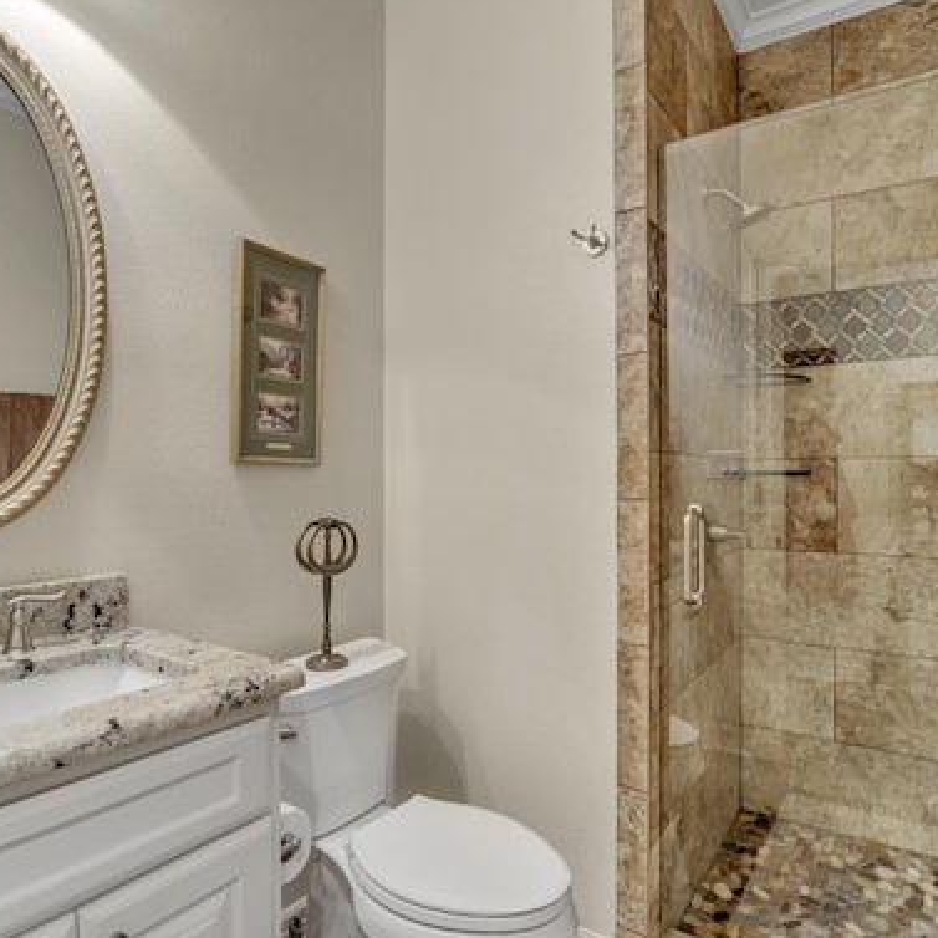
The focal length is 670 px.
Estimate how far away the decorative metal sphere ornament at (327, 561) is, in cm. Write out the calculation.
Edge pixels: (327, 516), (327, 672)
Physical size ≈ 39.4 cm
Apparent size = 672 - 516 = 156 px
Distance from the camera = focal length * physical size / apparent size = 670 * 39.4 / 156 = 169.2 cm
